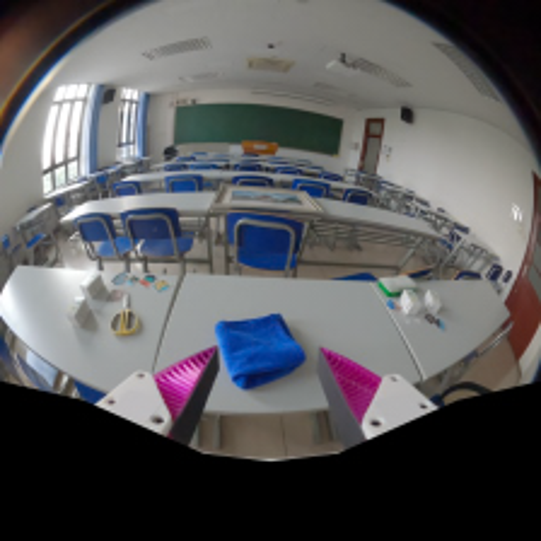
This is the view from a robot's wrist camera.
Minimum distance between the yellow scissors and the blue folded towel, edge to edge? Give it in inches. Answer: 8 inches
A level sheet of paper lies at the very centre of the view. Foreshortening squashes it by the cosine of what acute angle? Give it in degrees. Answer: 55 deg
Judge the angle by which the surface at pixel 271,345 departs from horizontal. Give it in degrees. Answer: 24 deg
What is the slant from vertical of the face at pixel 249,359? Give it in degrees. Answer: 83 deg
